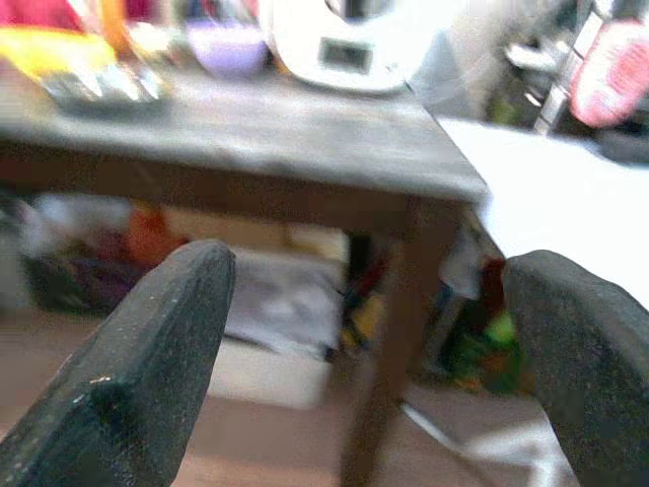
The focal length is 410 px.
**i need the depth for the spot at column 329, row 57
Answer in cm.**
About 78.1 cm from the camera.

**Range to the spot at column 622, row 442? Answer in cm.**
Depth: 6.4 cm.

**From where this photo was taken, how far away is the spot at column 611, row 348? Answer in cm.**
Its depth is about 6.4 cm.

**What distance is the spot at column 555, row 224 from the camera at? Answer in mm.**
Roughly 378 mm.

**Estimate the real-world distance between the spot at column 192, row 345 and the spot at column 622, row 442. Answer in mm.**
My estimate is 72 mm.

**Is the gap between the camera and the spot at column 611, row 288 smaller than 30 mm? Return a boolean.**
False

